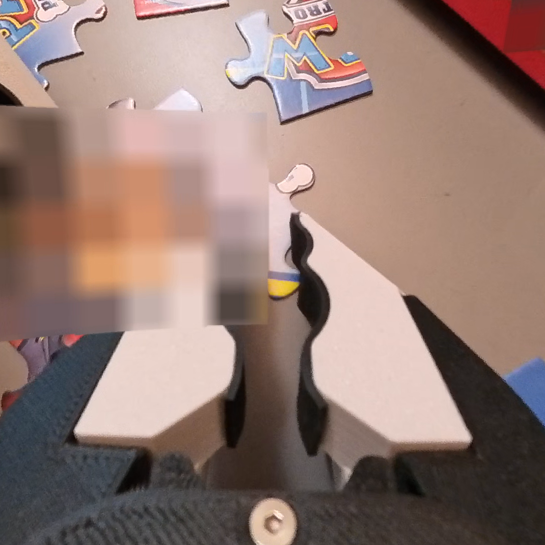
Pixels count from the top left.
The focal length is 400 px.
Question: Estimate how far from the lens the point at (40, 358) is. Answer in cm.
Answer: 14.7 cm.

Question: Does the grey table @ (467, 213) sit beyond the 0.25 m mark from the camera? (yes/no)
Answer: No.

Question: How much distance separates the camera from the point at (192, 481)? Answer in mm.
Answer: 59 mm.

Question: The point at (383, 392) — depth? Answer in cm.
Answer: 7.2 cm.

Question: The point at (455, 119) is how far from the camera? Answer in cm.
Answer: 16.5 cm.

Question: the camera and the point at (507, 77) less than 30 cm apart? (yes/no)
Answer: Yes.

